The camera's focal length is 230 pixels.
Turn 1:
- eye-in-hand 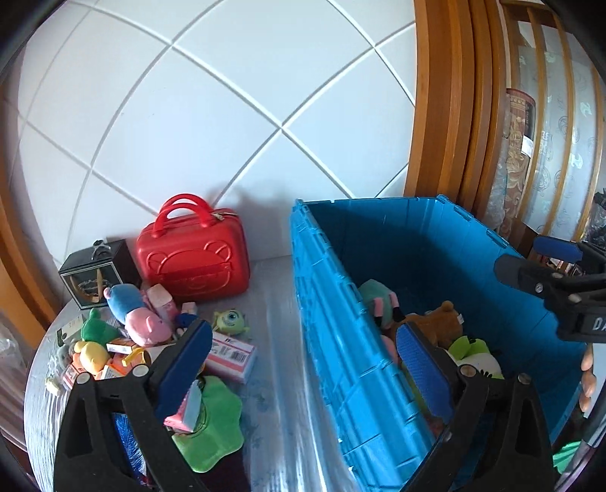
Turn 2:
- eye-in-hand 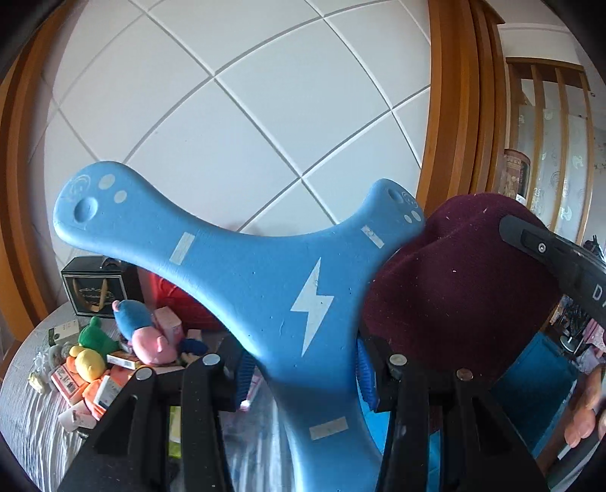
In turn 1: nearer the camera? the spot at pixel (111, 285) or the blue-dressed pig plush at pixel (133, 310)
blue-dressed pig plush at pixel (133, 310)
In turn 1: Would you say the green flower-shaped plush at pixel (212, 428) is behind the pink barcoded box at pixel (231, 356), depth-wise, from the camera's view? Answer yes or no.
No
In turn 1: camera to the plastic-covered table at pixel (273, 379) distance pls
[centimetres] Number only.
42.1
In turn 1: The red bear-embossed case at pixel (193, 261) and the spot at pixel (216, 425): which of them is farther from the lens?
red bear-embossed case at pixel (193, 261)
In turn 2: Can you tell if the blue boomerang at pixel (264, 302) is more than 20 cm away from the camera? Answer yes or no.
No
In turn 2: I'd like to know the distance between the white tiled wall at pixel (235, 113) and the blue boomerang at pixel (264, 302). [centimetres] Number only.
57.5
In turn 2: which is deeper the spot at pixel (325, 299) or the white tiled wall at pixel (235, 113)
white tiled wall at pixel (235, 113)
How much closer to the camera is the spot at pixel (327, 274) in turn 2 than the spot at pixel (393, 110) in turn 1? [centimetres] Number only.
48.5
